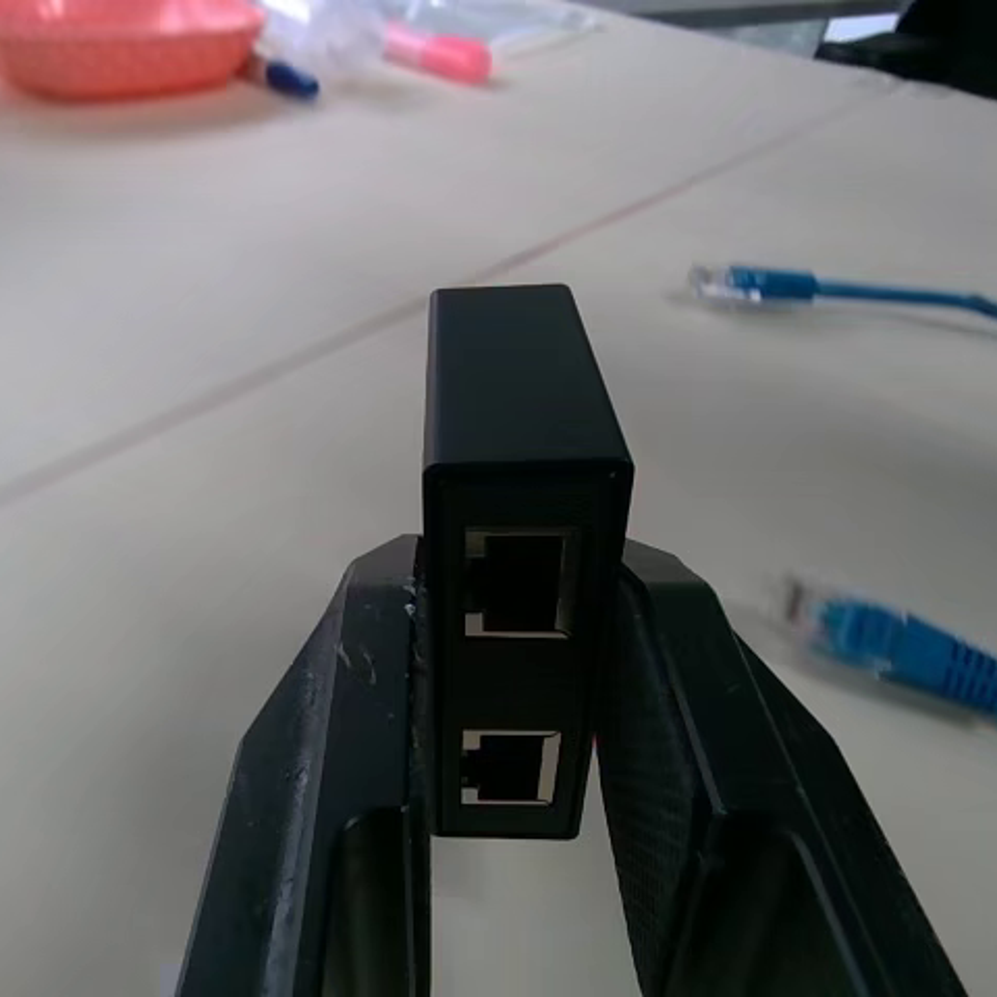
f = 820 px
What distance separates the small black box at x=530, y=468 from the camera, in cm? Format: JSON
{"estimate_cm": 7.5}
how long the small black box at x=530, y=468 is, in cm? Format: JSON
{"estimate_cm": 6.9}
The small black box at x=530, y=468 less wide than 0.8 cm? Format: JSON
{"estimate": false}
